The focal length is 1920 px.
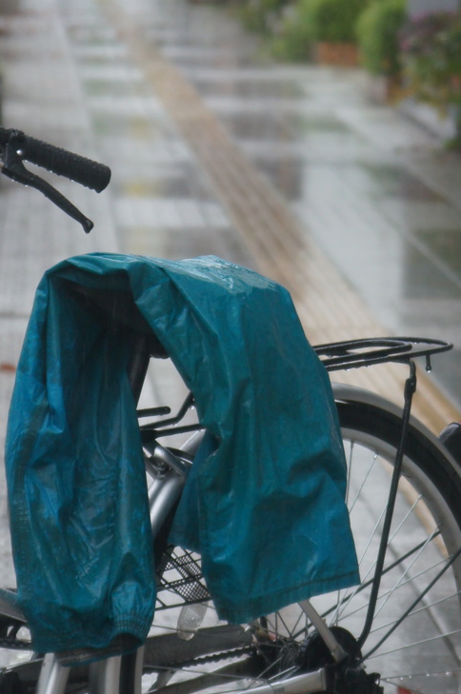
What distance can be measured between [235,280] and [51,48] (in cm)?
2440

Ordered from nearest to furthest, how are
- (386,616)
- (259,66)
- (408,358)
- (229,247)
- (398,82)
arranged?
(408,358), (386,616), (229,247), (398,82), (259,66)

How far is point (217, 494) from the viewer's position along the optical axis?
3147 mm

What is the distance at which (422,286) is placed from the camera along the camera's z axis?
10655mm

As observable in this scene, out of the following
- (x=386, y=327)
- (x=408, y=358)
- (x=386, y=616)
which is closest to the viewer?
(x=408, y=358)

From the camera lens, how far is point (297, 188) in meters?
14.3

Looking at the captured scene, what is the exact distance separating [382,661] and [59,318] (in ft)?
6.75

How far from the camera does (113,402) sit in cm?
315

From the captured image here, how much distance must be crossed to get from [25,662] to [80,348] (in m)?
0.57

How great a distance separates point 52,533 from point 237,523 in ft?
0.99

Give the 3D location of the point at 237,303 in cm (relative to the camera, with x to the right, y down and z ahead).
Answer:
(1, -7, 314)

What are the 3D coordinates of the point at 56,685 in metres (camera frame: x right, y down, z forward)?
(-0.29, 0.56, 3.19)

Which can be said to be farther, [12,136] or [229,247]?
[229,247]

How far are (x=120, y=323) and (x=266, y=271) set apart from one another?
7.55 meters

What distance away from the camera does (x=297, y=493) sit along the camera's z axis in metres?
3.20

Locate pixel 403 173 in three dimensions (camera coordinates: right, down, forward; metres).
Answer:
(1.38, -1.39, 15.34)

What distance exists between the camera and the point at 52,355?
308 centimetres

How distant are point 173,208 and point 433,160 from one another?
3.84 m

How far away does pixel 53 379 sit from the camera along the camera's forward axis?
3.08 m

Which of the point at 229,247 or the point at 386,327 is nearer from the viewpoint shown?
the point at 386,327

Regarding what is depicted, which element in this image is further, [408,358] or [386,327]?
[386,327]

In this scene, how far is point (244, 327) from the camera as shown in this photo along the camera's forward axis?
3.13 m

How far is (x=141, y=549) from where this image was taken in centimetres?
313
